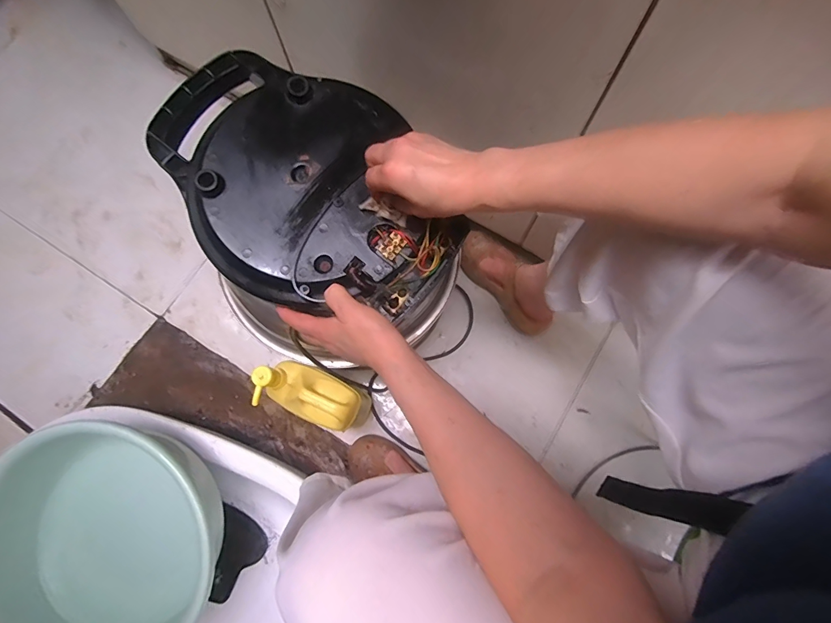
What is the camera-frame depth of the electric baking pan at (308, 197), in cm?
47.0
